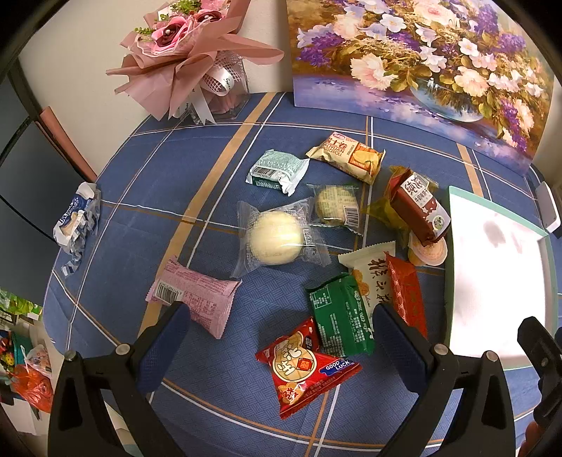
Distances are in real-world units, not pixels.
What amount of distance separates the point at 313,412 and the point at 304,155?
1.108ft

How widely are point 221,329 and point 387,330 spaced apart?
0.543 ft

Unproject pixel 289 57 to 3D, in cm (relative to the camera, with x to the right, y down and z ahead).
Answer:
(2.1, -40.5, 34.7)

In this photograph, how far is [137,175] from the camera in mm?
364

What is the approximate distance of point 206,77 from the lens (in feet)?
0.877

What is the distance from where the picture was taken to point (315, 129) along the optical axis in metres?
0.341

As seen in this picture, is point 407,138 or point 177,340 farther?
point 407,138

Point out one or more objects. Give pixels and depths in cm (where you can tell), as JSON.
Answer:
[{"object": "pink pack", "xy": [195, 294], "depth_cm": 19.9}, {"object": "green pack", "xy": [339, 316], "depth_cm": 17.5}, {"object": "red triangular pack", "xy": [304, 366], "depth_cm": 14.7}, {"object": "crumpled blue-white wrapper", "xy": [76, 225]}, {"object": "pink bouquet", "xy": [190, 53]}]

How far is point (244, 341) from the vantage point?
0.205 meters

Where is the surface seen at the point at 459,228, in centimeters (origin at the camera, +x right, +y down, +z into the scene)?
(24.6, -1.7, 21.8)

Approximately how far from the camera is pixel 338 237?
0.798 feet

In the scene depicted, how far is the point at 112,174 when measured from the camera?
0.395 metres

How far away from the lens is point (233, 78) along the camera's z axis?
279mm

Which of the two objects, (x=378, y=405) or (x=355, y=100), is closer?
(x=378, y=405)

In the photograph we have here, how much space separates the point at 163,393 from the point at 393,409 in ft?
0.846

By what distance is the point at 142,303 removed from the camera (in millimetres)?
236

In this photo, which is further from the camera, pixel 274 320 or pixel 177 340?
pixel 274 320

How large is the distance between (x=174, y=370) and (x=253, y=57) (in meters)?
0.437
